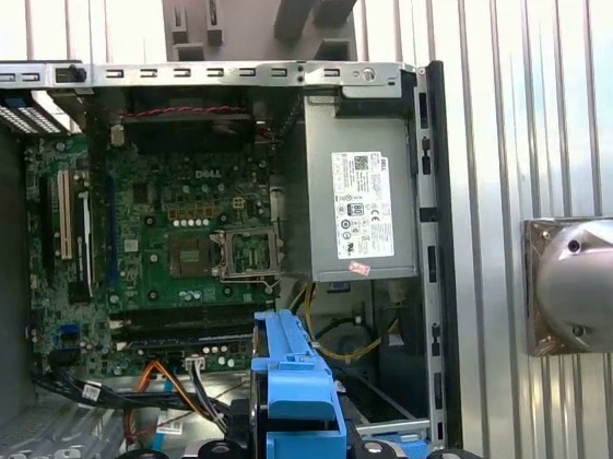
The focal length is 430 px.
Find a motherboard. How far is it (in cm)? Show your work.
Location: (152, 248)
Edge pixels: (29, 257), (277, 253)
Apparent size = √((277 - 29)² + (257 - 253)²) = 248 px
True size ≈ 24.5 cm
Depth = focal length · true size / apparent size = 430 · 24.5 / 248 = 42.5 cm
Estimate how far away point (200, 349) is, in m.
0.43
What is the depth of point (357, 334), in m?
0.47
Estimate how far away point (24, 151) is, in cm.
42.8
